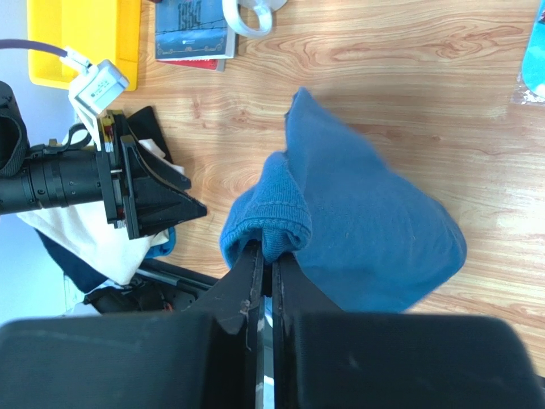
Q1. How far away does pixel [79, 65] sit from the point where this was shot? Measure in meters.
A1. 0.327 meters

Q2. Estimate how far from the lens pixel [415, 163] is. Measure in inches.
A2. 17.8 inches

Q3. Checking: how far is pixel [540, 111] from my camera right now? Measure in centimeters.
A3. 38.2 centimeters

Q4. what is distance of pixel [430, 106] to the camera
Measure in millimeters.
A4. 432 millimeters

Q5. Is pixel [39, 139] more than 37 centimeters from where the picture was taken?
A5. yes

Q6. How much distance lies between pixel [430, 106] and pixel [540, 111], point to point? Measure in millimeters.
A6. 109 millimeters

